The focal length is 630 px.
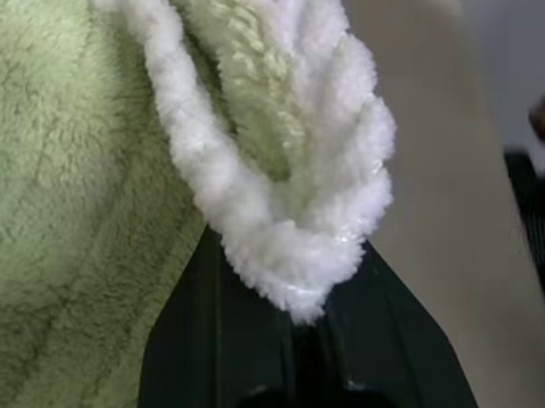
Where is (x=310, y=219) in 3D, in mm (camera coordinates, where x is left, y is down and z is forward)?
(-4, 2, 71)

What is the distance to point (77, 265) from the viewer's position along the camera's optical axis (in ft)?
0.286

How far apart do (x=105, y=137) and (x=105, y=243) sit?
0.054 ft

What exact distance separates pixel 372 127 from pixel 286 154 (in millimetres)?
11

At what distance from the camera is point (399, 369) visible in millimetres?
65

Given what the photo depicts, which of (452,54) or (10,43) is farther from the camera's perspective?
(452,54)

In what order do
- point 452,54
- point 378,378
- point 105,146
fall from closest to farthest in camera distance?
point 378,378, point 105,146, point 452,54

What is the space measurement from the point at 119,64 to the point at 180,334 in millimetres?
52

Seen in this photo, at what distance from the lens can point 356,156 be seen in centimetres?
7.3

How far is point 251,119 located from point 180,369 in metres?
0.034

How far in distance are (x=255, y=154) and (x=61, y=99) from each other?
1.33 inches

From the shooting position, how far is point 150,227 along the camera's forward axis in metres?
0.091

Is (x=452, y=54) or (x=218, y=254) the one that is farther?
(x=452, y=54)

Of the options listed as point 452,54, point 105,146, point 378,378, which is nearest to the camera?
point 378,378

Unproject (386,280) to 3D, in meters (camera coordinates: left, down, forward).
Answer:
(-0.012, 0.008, 0.070)

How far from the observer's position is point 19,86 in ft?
0.300

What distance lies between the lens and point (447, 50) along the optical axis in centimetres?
33.2

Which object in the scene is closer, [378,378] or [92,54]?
[378,378]

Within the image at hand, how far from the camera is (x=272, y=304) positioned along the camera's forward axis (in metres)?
0.067

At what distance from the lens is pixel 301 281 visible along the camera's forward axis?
0.067 m

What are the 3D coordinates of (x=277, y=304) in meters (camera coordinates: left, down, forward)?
(0.000, 0.010, 0.067)

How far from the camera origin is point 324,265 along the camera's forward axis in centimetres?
6.8
